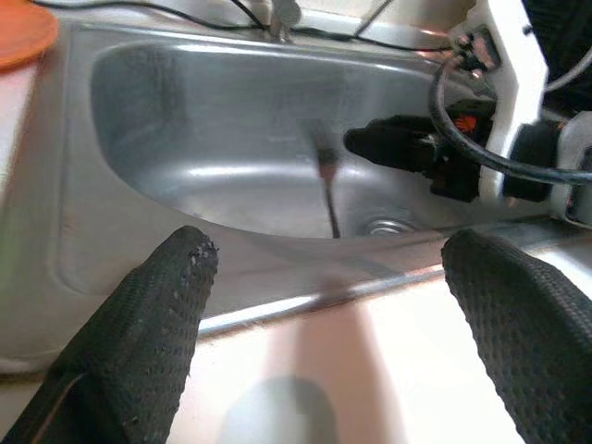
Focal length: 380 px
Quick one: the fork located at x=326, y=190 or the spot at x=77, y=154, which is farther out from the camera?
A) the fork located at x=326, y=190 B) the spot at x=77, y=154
A)
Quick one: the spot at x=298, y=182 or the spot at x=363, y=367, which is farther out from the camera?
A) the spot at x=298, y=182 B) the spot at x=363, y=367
A)
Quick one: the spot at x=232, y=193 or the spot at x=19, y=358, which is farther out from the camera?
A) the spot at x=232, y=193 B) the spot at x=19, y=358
A)
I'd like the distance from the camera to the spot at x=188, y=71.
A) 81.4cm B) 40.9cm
B)
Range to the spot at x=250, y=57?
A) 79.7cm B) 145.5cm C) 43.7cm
C)
